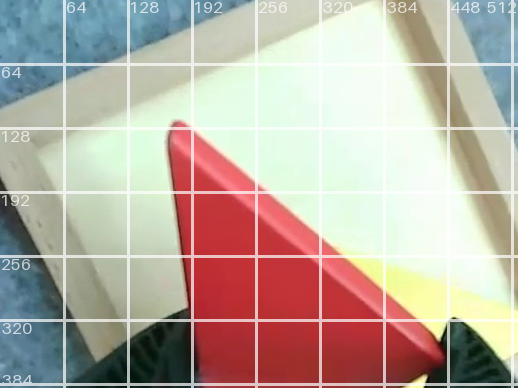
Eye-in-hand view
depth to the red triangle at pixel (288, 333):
4 inches
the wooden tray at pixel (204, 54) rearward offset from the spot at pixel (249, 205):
2 inches
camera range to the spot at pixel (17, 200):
5 inches
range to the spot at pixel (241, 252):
4 inches
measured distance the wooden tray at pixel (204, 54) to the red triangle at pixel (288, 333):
3 inches
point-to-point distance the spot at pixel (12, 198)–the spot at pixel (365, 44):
4 inches
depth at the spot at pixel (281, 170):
5 inches
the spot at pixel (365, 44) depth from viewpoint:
6 inches
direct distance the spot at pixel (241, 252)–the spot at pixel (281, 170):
2 inches
